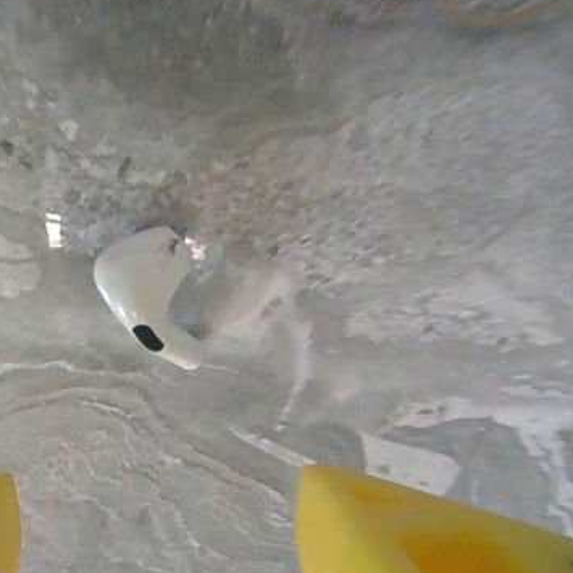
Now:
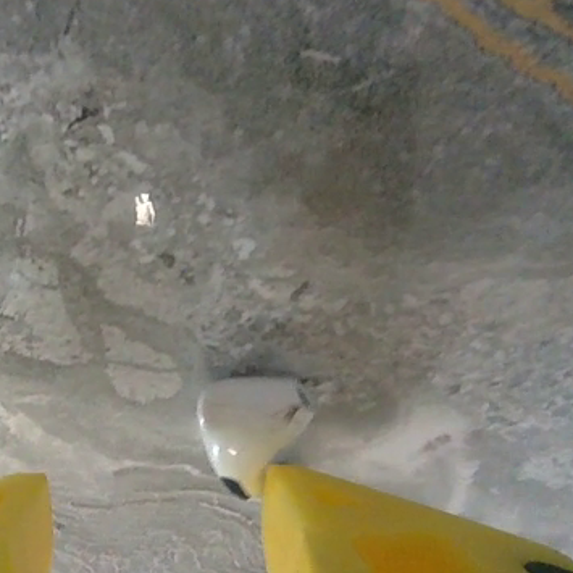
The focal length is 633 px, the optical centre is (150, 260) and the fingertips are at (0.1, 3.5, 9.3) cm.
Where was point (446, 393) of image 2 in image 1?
[267, 255]
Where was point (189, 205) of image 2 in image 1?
[16, 92]
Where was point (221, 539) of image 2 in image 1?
[107, 439]
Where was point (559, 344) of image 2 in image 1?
[346, 196]
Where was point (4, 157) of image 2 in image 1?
out of view
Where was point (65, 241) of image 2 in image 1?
out of view
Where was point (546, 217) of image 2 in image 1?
[306, 77]
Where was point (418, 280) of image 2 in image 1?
[220, 145]
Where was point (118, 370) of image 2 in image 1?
out of view
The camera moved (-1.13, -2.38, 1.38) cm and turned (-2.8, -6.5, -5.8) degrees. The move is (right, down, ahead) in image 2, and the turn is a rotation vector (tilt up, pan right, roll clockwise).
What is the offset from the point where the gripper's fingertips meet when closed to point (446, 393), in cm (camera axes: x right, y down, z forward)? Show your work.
In image 1: (267, 255)
Lens distortion: small
Without the rotation = (267, 255) rotated by (2.8, 6.5, 5.8) degrees = (345, 239)
Parallax in y = 239 - 393 = -154 px
Pixels from centre = 239 - 260 = -21 px
Depth = (focal length × move down - pixels from centre × move ahead) / parallax = (633 × (-2.38) - (-21) × 1.38) / (-154) = (-1506.54 - (-28.98)) / (-154) = -1477.56 / (-154) = 9.6 cm
Right of the camera = (x - centre x) × depth / focal length = (446 - 150) × 9.6 / 633 = 4.5 cm
Down from the camera = (y - centre y) × depth / focal length = (393 - 260) × 9.6 / 633 = 2.0 cm
Offset = (right, down, depth) - fingertips = (4.5, 2.0, 9.6) - (0.1, 3.5, 9.3) = (4.4, -1.5, 0.3) cm
If I closed now, would that point be between the fingertips? maybe
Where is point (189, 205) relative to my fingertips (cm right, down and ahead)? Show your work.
In image 1: (16, 92)
Lens distortion: small
Without the rotation = (16, 92) rotated by (2.8, 6.5, 5.8) degrees = (107, 52)
Parallax in y = 52 - 205 = -153 px
Pixels from centre = 52 - 260 = -208 px
Depth = (focal length × move down - pixels from centre × move ahead) / parallax = (633 × (-2.38) - (-208) × 1.38) / (-153) = (-1506.54 - (-287.04)) / (-153) = -1219.5 / (-153) = 8.0 cm
Right of the camera = (x - centre x) × depth / focal length = (189 - 150) × 8.0 / 633 = 0.5 cm
Down from the camera = (y - centre y) × depth / focal length = (205 - 260) × 8.0 / 633 = -0.7 cm
Offset = (right, down, depth) - fingertips = (0.5, -0.7, 8.0) - (0.1, 3.5, 9.3) = (0.4, -4.2, -1.3) cm
If I closed now, would that point be between the fingertips? no
